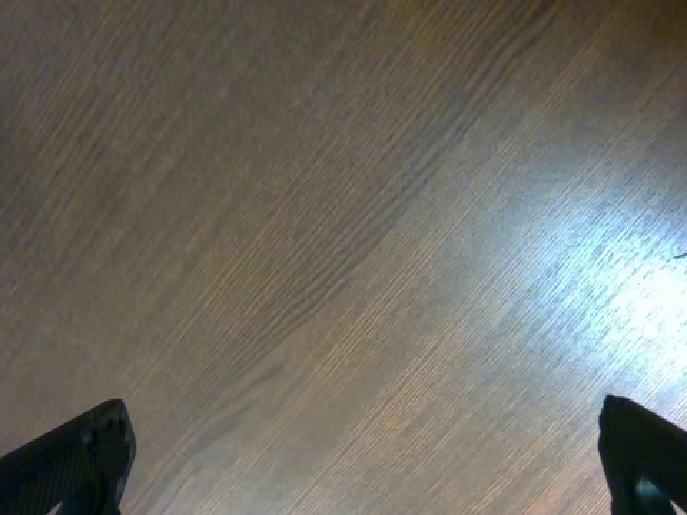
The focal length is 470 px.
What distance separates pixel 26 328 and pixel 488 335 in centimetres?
30.5

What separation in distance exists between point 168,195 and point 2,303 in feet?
0.43

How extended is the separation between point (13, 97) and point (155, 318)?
0.15 meters

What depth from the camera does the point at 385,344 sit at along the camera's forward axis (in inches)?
12.27

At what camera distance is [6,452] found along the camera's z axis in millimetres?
324

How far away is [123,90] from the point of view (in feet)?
0.91

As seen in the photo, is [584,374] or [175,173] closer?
[175,173]

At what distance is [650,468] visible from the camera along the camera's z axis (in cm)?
7.7

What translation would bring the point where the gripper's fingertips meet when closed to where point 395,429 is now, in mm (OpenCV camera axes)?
(35, 87, 230)

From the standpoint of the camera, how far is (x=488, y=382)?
0.32 m

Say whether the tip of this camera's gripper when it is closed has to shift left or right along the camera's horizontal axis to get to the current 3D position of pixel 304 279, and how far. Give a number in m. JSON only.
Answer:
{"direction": "left", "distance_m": 0.027}

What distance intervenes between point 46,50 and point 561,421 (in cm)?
40.8

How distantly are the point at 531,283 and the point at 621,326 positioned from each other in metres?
0.07

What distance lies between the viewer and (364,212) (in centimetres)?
29.3

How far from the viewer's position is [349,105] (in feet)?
0.92

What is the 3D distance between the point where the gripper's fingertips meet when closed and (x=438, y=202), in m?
0.22

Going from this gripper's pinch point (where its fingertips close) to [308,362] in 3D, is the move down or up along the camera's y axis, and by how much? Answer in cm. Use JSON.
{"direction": "down", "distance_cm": 3.6}

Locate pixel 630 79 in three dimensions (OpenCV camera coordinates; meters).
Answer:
(0.176, -0.109, 0.278)

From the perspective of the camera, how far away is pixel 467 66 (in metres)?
0.28

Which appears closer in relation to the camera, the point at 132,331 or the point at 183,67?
the point at 183,67

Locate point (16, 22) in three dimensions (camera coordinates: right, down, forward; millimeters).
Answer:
(-188, -135, 269)

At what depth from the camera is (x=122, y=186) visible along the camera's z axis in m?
0.29

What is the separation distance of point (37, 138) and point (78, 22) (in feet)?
0.24

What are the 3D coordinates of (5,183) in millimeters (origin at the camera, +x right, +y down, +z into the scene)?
(-207, -45, 287)

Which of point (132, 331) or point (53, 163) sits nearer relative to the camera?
point (53, 163)
